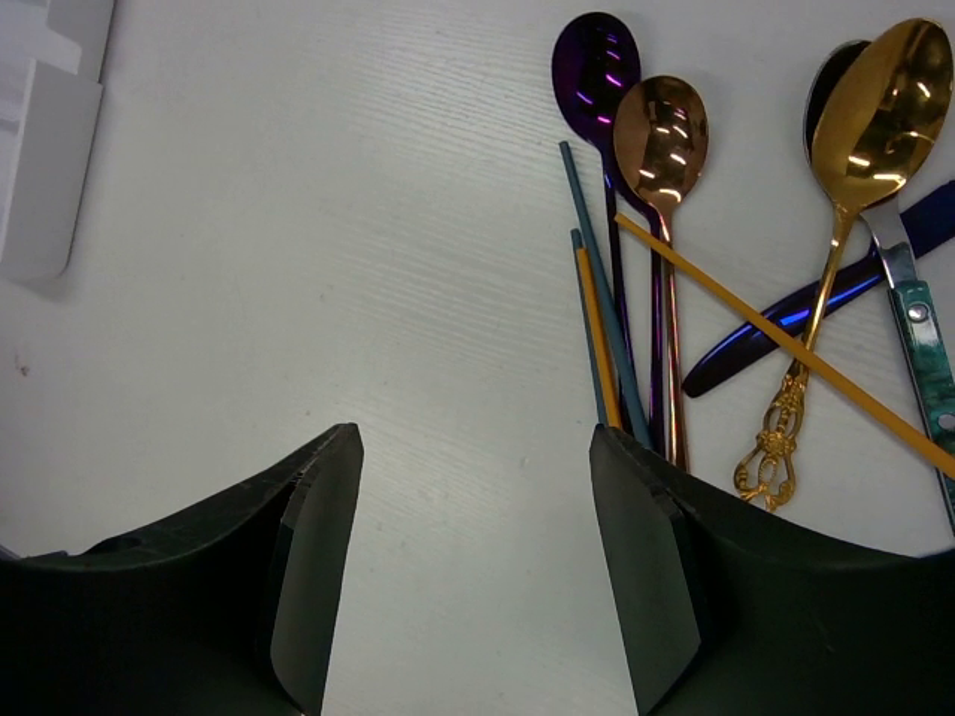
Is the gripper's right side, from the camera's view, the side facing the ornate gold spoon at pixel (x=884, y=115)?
Yes
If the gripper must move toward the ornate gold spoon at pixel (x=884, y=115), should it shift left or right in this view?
Right
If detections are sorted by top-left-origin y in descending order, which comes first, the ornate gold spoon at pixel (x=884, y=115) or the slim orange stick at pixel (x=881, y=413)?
The slim orange stick
